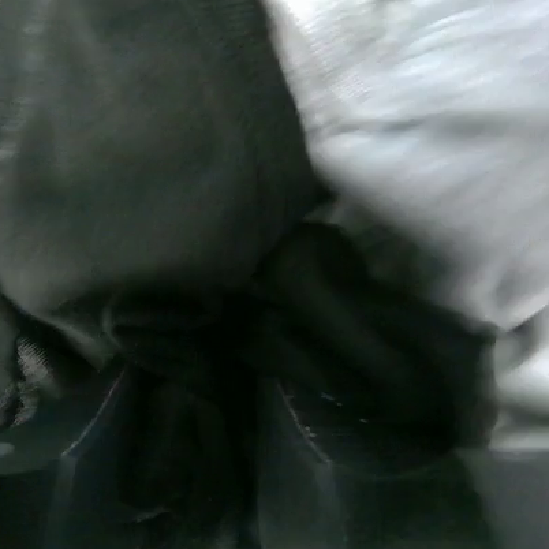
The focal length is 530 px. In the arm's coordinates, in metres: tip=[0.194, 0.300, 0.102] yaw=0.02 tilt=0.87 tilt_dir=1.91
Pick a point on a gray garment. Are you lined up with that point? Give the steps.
Gray garment: pixel (466, 85)
Going straight down, the gripper lands at: (197, 352)
Gap right in the picture ≈ 0.063 m
Gap up in the picture ≈ 0.059 m
Picture right, in the arm's axes = (cos(yaw), sin(yaw)) = (cos(0.02), sin(0.02)) = (1.000, 0.020)
Picture up, in the arm's axes = (-sin(yaw), cos(yaw)) = (-0.020, 1.000)
Move = gap right × picture right + gap up × picture up = 0.063 × (1.000, 0.020) + 0.059 × (-0.020, 1.000) = (0.062, 0.060) m
New position = tip + move = (0.194, 0.300) + (0.062, 0.060) = (0.256, 0.360) m
Distance to move = √(0.062² + 0.060²) = 0.086 m
Lined up (within 0.02 m)? 0.086 ≥ 0.02, so no
